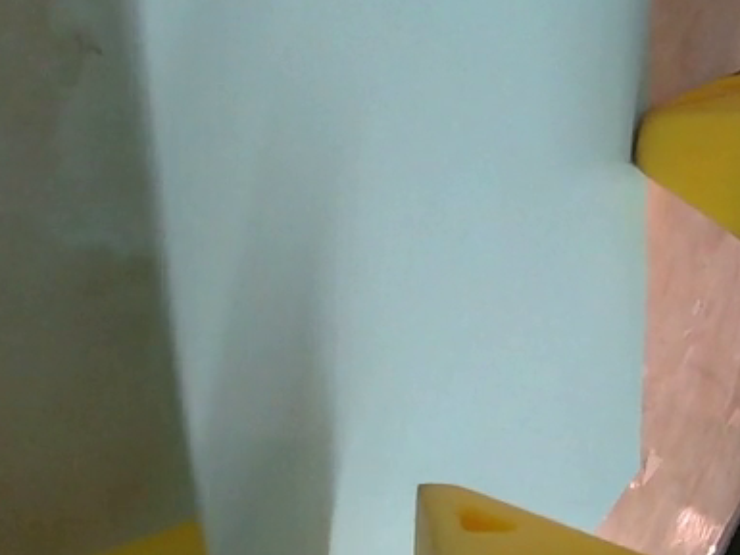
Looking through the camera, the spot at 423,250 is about 13 cm away.
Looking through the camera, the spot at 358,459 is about 13 cm away.
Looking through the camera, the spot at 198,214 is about 9 cm away.
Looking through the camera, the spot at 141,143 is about 9 cm away.
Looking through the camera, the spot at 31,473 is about 8 cm away.
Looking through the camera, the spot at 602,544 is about 8 cm away.
